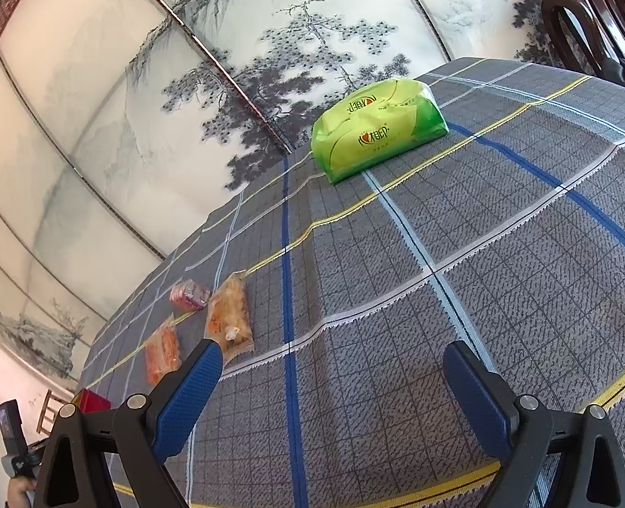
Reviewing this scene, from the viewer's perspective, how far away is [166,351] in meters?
0.25

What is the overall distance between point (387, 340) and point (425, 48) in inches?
28.43

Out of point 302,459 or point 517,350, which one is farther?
point 302,459

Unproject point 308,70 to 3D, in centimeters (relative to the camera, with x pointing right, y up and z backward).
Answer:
(-1.5, 40.9, -53.3)

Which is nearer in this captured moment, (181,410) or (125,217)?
(181,410)

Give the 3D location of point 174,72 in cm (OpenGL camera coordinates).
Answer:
(-32.0, 41.1, -48.3)

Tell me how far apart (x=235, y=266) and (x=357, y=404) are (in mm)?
231

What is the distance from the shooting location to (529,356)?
8.5cm

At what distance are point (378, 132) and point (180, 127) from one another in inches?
20.88

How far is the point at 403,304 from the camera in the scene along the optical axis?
147 mm

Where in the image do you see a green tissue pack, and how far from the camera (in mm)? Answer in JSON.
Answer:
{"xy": [376, 129], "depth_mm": 241}

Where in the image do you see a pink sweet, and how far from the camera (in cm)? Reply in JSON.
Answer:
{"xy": [190, 294], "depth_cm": 28.5}

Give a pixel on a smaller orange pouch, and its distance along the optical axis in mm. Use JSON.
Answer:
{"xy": [162, 353], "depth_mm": 248}

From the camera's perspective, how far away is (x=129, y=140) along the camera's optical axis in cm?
56.2

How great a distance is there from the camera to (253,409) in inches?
6.24

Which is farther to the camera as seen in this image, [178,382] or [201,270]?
[201,270]

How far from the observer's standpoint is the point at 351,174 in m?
0.28

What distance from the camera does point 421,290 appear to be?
0.14 meters

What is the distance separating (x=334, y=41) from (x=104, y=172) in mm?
675

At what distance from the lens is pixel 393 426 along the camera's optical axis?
4.09 inches
